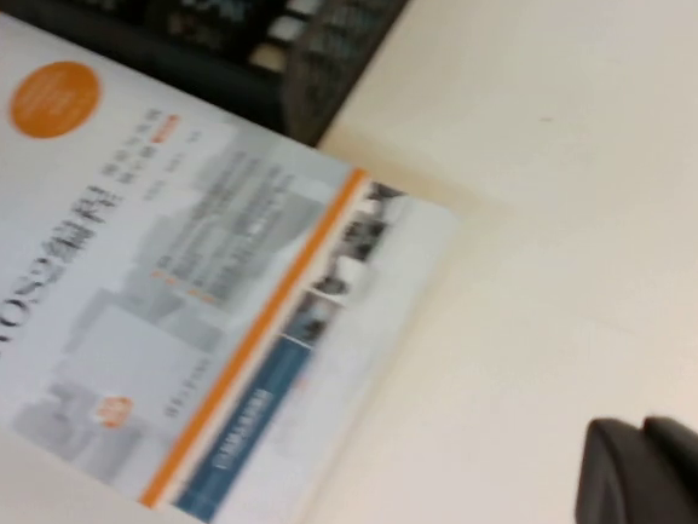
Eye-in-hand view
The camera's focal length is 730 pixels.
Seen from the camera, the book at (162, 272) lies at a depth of 38.4 centimetres.
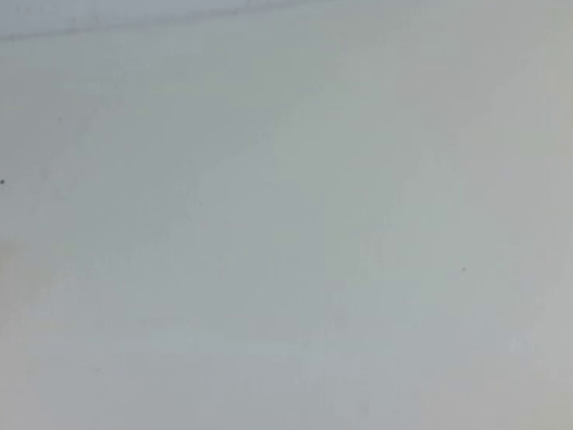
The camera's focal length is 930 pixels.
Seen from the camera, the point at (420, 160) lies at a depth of 45.3 centimetres.
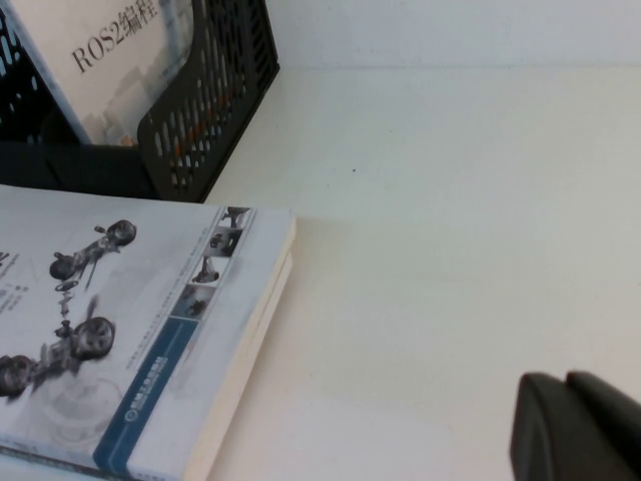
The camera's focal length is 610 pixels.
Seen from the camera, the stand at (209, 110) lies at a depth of 52.8 centimetres.
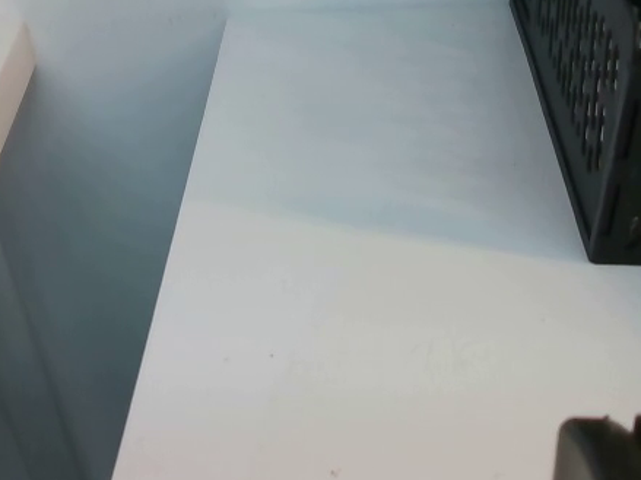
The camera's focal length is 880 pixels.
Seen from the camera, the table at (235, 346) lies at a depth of 36.4 centimetres.
